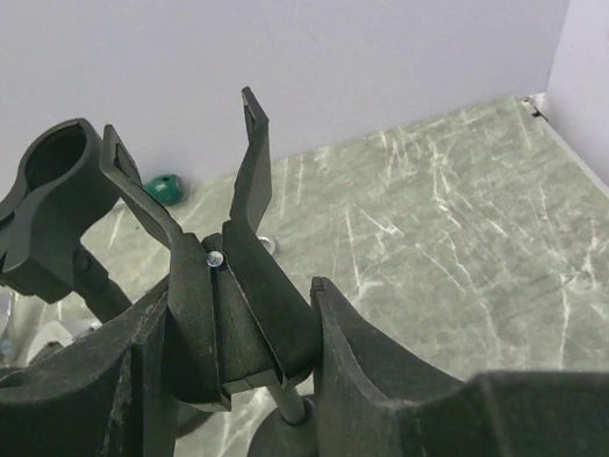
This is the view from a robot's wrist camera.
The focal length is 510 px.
How far does the camera sit from point x=375, y=163? (in cm)
56.9cm
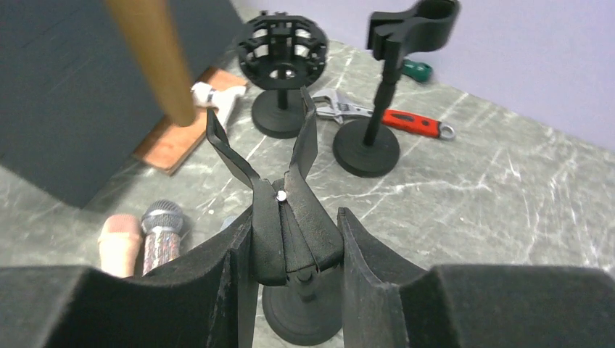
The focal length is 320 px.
How far does the camera sit from point x=409, y=278? (in cm)
7.0cm
